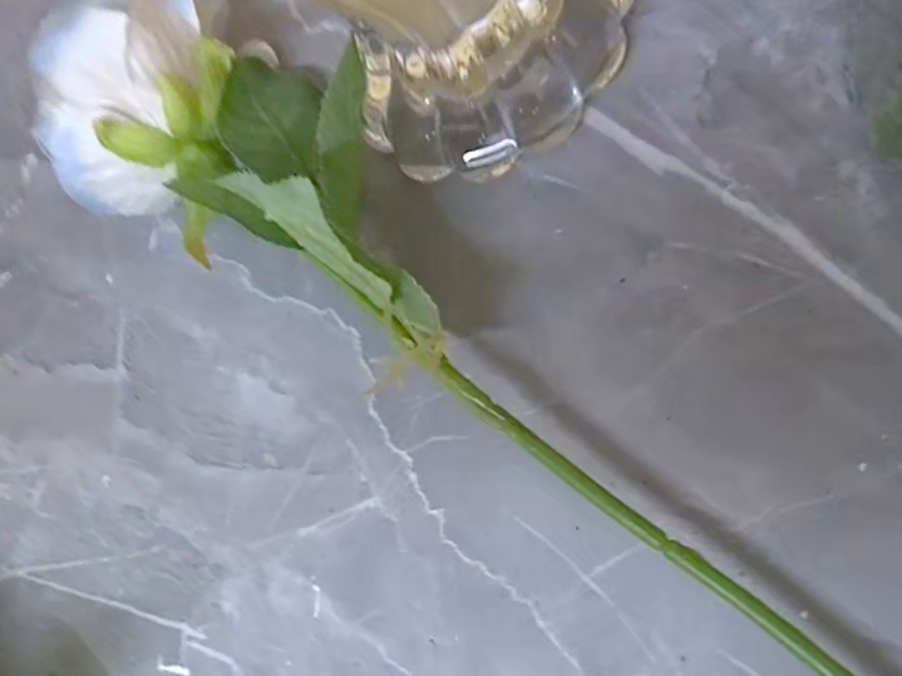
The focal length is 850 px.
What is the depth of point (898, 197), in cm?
20.4
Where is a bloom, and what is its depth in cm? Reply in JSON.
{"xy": [124, 40], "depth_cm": 26.3}
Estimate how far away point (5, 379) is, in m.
0.337
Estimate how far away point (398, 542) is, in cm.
24.7
